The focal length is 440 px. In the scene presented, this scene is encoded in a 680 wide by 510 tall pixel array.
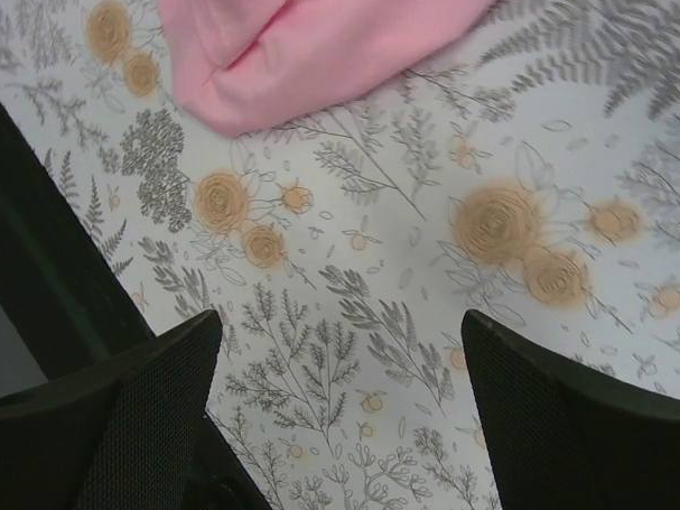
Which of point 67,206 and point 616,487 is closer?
point 616,487

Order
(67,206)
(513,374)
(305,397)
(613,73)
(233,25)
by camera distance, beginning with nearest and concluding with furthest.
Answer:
(513,374) < (613,73) < (233,25) < (305,397) < (67,206)

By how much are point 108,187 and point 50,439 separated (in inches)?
11.70

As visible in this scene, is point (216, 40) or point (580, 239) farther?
point (216, 40)

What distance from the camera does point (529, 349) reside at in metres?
0.11

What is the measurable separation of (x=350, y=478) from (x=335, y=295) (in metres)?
0.12

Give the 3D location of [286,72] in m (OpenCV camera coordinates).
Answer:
(-0.029, -0.098, 0.238)

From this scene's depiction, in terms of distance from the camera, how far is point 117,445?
83mm

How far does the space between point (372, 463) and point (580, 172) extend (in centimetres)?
20.7

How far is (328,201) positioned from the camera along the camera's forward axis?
264mm

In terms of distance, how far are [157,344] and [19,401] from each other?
1.46 inches

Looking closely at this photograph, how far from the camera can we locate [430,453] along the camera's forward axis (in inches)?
10.22

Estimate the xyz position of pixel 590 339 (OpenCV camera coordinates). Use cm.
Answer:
(12.9, 4.3, 22.3)

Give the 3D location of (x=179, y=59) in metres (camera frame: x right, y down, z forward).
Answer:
(-0.102, -0.124, 0.280)

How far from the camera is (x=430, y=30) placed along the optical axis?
217mm

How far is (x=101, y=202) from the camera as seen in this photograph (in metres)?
0.33

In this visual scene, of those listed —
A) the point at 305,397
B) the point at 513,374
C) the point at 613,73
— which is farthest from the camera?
the point at 305,397

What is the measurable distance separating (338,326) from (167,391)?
0.17m

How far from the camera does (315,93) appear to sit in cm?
24.5

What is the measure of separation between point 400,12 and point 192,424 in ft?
0.67

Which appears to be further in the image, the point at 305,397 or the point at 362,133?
the point at 305,397

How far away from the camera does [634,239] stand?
212 millimetres

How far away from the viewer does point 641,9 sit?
20.1 centimetres
